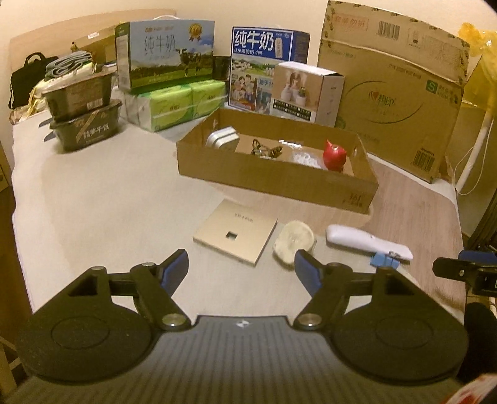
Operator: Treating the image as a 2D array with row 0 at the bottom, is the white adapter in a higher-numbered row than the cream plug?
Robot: yes
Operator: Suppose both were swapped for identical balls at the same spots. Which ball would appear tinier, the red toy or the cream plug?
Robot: the red toy
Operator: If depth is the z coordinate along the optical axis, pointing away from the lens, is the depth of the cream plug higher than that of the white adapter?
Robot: no
